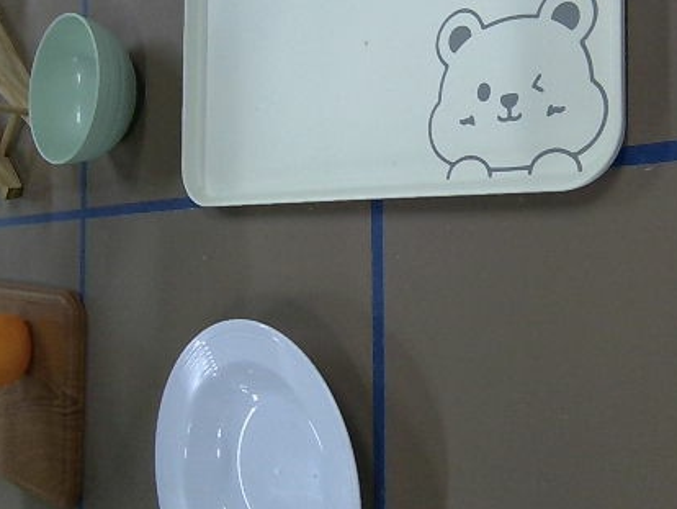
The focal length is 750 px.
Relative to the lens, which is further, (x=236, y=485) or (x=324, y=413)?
(x=236, y=485)

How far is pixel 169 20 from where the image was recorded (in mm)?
632

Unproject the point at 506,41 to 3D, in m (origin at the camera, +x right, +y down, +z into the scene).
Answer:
(0.090, -0.114, 0.396)

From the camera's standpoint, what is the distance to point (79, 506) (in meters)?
0.72

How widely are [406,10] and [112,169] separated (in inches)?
14.12

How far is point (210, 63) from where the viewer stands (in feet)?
1.98

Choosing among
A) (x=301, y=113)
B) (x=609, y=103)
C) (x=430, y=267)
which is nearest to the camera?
(x=609, y=103)

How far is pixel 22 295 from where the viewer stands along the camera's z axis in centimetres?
77.2

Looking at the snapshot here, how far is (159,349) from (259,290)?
0.15 metres

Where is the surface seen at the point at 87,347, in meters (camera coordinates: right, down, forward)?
(-0.239, 0.088, 0.741)

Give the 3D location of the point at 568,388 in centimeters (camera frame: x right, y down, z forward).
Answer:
(11.6, 6.7, 37.6)

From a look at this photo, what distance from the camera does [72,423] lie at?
712mm

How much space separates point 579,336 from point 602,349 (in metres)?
0.01

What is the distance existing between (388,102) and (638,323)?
0.20m

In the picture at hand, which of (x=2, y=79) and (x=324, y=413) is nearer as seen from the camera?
(x=324, y=413)

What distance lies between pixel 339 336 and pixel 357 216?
0.256 ft

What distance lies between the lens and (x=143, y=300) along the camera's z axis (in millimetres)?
669

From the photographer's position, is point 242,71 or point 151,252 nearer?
point 242,71

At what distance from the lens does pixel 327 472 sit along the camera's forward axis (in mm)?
466

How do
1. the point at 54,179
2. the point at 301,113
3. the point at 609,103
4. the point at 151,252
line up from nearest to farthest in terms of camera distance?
the point at 609,103
the point at 301,113
the point at 151,252
the point at 54,179

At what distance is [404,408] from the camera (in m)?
0.46

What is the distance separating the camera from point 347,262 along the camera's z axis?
484mm

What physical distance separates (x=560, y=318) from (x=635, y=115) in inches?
4.22
